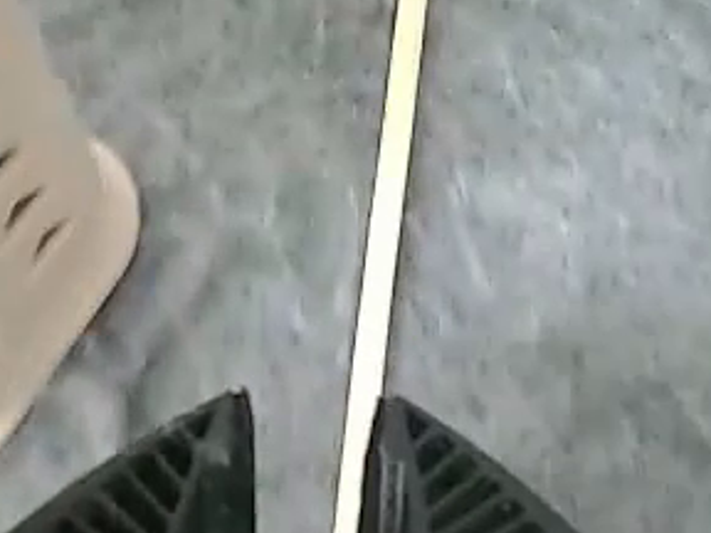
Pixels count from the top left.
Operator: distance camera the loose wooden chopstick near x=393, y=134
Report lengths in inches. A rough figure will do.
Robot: Around 8 in
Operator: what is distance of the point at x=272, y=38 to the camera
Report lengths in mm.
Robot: Around 218 mm
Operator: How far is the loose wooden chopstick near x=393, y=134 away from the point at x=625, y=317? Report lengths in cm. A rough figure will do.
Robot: Around 5 cm
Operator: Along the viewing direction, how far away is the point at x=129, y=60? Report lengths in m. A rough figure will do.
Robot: Around 0.22 m
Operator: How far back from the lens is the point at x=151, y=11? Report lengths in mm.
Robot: Around 220 mm
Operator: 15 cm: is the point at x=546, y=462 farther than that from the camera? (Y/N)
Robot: Y
